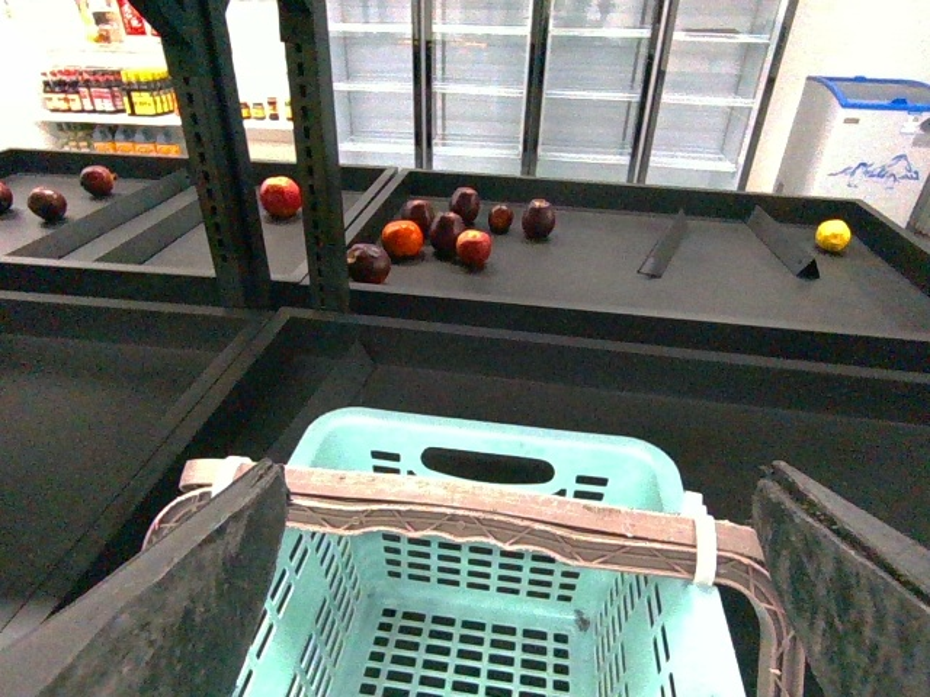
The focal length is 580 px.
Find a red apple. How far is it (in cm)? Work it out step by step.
Location: (472, 247)
Opposite edges: (456, 242), (489, 253)
Apparent size = √((489 - 456)² + (253 - 242)²) = 35 px
Real size ≈ 7.8 cm
Distance from the camera = focal length × real size / apparent size = 580 × 7.8 / 35 = 129.3 cm
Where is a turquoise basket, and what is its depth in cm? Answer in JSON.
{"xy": [375, 613], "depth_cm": 53.3}
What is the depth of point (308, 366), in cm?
88.7
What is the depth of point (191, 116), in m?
0.753
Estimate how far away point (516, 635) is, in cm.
52.2
